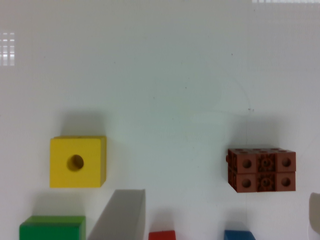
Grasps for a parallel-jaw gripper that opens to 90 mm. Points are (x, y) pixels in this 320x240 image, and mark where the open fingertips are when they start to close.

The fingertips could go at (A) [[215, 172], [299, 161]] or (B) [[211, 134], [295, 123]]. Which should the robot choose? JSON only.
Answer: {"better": "A", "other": "misses"}

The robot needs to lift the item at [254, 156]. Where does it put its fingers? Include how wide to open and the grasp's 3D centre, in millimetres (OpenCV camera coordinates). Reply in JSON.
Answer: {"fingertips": [[256, 138], [257, 195]], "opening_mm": 60, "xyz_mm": [101, 50, 324]}

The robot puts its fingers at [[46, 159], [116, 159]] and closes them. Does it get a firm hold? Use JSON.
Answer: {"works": true}

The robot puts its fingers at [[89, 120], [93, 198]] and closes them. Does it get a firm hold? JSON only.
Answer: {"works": true}

